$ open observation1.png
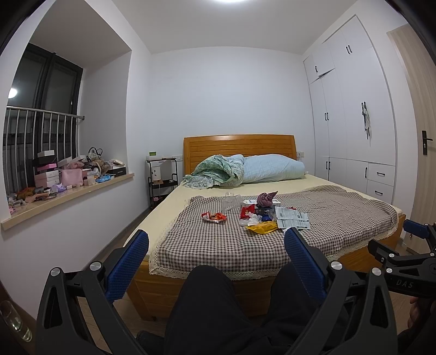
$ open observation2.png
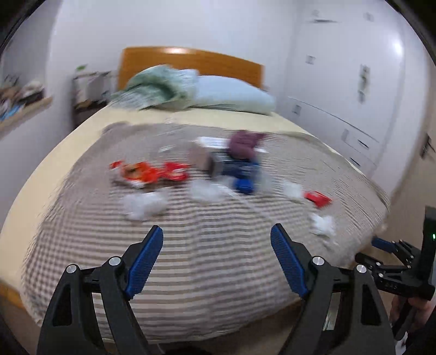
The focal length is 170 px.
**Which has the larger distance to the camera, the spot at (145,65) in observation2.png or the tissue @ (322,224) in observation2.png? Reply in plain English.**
I'd go with the spot at (145,65) in observation2.png.

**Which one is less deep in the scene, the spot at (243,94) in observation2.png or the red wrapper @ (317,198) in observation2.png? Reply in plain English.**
The red wrapper @ (317,198) in observation2.png, I think.

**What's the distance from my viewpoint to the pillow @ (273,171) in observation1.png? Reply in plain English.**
Its depth is about 5.9 feet.

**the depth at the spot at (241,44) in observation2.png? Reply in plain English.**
Somewhere near 5.0 feet.

